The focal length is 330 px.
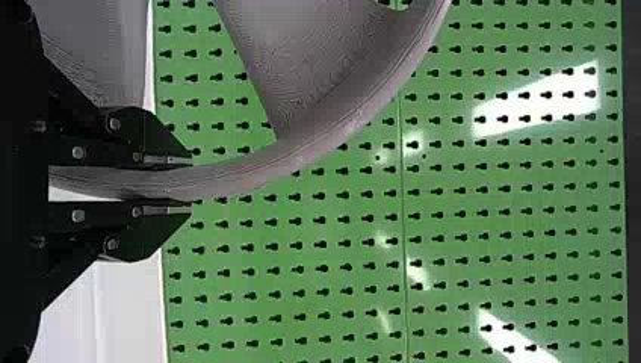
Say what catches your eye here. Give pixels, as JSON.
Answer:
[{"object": "wheel", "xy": [257, 171]}]

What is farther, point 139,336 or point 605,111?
point 605,111

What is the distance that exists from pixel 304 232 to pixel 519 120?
1.703 feet

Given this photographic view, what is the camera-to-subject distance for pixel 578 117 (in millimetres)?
705

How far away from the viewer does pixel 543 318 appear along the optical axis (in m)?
0.701

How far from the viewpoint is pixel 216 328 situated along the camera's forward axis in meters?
0.666

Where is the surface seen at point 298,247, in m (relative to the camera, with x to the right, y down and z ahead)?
(-0.049, 0.132, 0.686)

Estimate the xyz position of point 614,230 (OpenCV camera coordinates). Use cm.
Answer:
(64.6, 10.2, 71.2)

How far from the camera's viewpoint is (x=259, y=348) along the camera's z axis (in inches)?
26.41

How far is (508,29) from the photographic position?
694 millimetres

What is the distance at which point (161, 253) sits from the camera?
2.160 feet

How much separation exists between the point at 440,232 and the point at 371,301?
0.207 m

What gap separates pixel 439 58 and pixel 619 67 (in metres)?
0.404

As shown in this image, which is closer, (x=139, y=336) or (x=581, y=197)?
(x=139, y=336)

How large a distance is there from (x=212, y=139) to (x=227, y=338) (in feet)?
1.336

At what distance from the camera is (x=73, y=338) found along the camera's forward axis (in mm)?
407

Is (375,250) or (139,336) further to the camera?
(375,250)

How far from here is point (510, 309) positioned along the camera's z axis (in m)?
0.697
